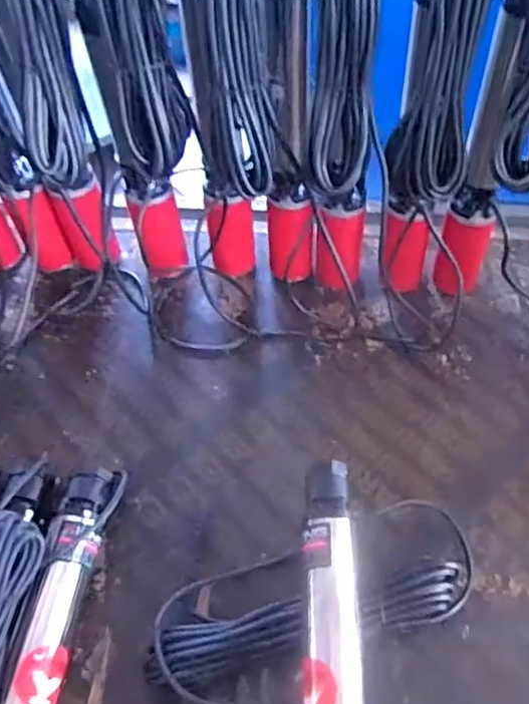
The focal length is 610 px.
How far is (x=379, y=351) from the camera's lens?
977 mm

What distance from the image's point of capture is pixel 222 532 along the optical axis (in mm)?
789

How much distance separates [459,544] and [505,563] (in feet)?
0.201

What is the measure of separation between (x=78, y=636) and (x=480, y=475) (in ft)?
1.806

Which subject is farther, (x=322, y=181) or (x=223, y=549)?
(x=223, y=549)

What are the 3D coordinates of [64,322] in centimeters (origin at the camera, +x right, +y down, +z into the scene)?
(-32.3, -4.6, 104.5)

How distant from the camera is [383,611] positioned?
673 mm

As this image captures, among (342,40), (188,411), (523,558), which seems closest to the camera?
(342,40)

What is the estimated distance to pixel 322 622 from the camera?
24.67 inches

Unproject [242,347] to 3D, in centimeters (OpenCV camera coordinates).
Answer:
(-3.1, -0.5, 99.7)

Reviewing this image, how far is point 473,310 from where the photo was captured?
39.99 inches

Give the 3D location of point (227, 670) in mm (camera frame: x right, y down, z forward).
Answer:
(-38, 351, 666)

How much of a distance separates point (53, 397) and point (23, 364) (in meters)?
0.086

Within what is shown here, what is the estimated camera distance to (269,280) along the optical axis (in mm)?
1096

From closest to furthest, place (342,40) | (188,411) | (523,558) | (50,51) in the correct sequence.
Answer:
(342,40)
(50,51)
(523,558)
(188,411)

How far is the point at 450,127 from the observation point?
624 millimetres

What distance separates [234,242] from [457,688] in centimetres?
74.1

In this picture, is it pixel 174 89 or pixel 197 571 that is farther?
pixel 197 571

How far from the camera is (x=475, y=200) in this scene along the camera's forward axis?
91.3cm

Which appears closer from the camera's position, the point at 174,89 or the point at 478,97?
the point at 174,89

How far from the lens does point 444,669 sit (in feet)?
2.181

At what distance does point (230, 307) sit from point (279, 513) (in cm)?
39.0

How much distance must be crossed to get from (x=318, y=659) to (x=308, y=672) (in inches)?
0.61
